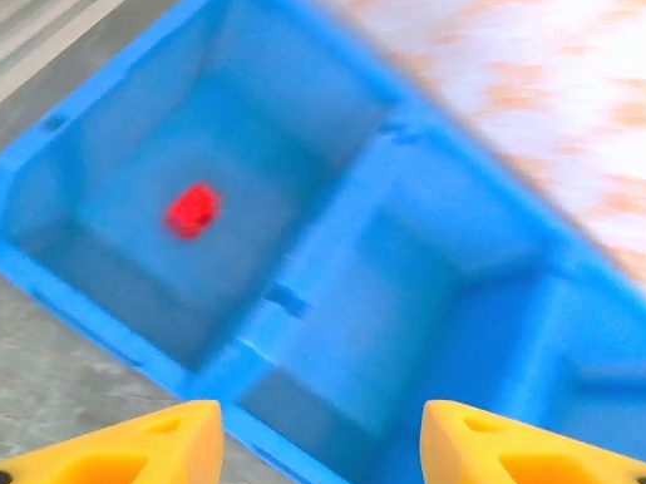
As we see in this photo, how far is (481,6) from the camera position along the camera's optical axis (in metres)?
0.361

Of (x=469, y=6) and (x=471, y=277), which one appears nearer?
(x=469, y=6)

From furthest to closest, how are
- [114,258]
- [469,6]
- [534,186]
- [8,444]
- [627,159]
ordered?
1. [534,186]
2. [627,159]
3. [469,6]
4. [114,258]
5. [8,444]

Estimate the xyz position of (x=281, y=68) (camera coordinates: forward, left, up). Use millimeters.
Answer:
(361, 31, 128)

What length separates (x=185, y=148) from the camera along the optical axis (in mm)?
374

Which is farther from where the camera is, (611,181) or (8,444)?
(611,181)

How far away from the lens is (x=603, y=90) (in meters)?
0.365

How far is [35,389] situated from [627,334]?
431mm

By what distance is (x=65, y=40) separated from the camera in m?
0.373

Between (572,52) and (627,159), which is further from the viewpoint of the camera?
(627,159)

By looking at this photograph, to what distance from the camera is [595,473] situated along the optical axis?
0.065 metres

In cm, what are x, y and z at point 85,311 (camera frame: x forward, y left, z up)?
(27.1, 13.2, -3.9)

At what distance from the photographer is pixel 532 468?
7.1 cm

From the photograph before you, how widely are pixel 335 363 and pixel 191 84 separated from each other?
0.784 feet

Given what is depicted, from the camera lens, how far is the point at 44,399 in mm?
299

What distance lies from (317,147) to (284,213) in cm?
6.5

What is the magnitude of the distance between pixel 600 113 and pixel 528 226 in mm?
111

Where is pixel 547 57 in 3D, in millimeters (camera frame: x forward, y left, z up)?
(366, -167, 137)

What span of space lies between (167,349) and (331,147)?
0.655 ft

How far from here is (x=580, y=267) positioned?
352 mm

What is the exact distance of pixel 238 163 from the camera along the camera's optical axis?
389 millimetres

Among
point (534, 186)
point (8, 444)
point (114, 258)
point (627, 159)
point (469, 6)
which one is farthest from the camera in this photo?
point (534, 186)

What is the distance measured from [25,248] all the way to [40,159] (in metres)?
0.087
